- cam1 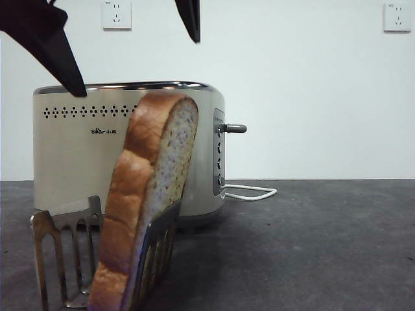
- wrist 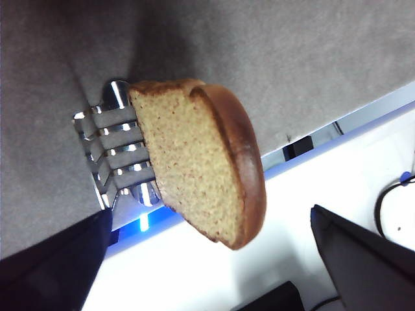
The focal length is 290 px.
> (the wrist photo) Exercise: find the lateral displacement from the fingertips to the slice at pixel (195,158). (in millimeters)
Left by 10 millimeters
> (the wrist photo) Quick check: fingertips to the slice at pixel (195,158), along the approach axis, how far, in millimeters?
Around 53 millimeters
